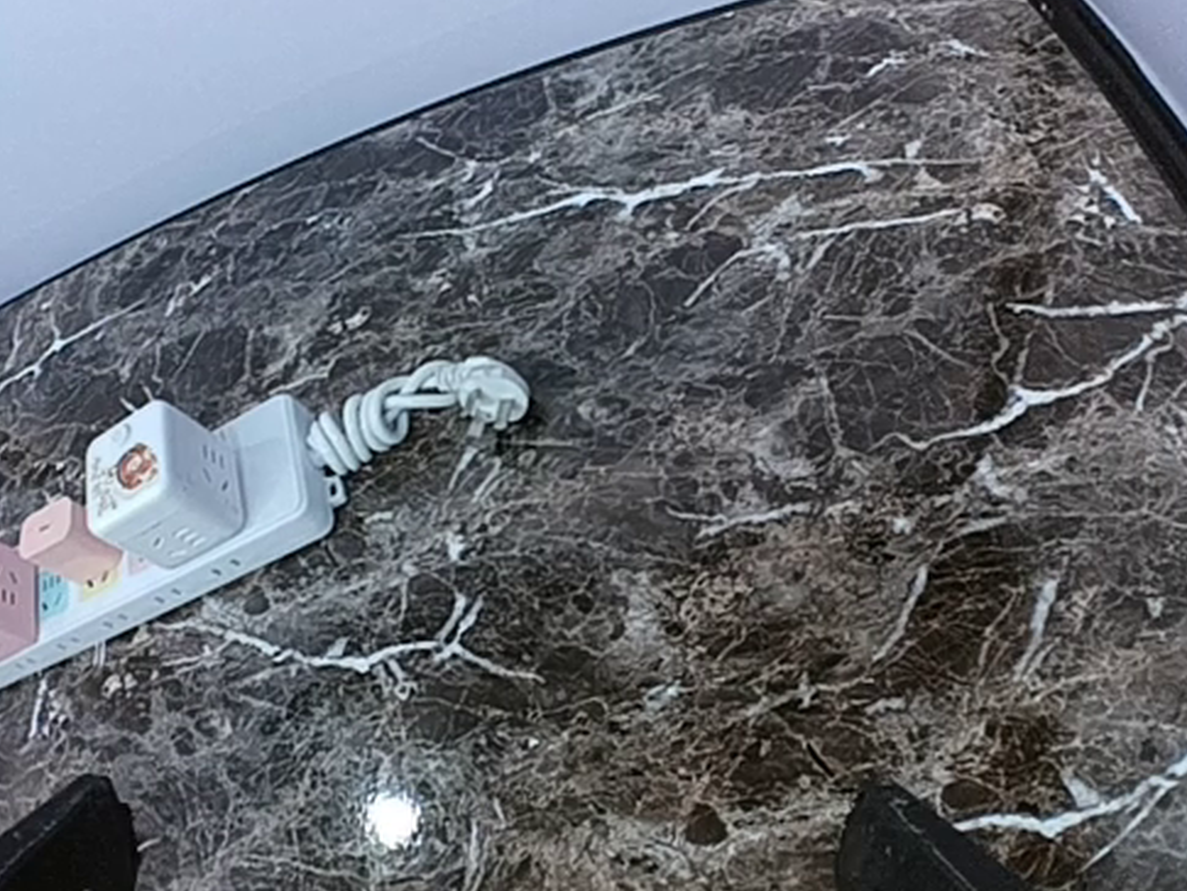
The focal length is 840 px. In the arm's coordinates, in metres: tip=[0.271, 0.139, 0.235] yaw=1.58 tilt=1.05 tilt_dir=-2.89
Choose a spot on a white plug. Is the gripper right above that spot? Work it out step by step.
White plug: pixel (162, 495)
Spot straight below the gripper: (733, 853)
Gap right in the picture ≈ -0.220 m
Gap up in the picture ≈ 0.152 m
Picture right, in the arm's axes = (cos(yaw), sin(yaw)) = (cos(1.58), sin(1.58)) = (-0.009, 1.000)
Picture up, in the arm's axes = (-sin(yaw), cos(yaw)) = (-1.000, -0.009)
Move = gap right × picture right + gap up × picture up = -0.220 × (-0.009, 1.000) + 0.152 × (-1.000, -0.009) = (-0.150, -0.221) m
Target = tip + move = (0.271, 0.139) + (-0.150, -0.221) = (0.121, -0.082) m
Distance to move = √((-0.150)² + (-0.221)²) = 0.267 m
Lined up (within 0.02 m)? 0.267 ≥ 0.02, so no
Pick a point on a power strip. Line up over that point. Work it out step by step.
Power strip: pixel (294, 498)
Spot straight below the gripper: (733, 853)
Gap right in the picture ≈ -0.185 m
Gap up in the picture ≈ 0.171 m
Picture right, in the arm's axes = (cos(yaw), sin(yaw)) = (cos(1.58), sin(1.58)) = (-0.009, 1.000)
Picture up, in the arm's axes = (-sin(yaw), cos(yaw)) = (-1.000, -0.009)
Move = gap right × picture right + gap up × picture up = -0.185 × (-0.009, 1.000) + 0.171 × (-1.000, -0.009) = (-0.169, -0.187) m
Target = tip + move = (0.271, 0.139) + (-0.169, -0.187) = (0.102, -0.048) m
Distance to move = √((-0.169)² + (-0.187)²) = 0.252 m
Lined up already (within 0.02 m)? 0.252 ≥ 0.02, so no
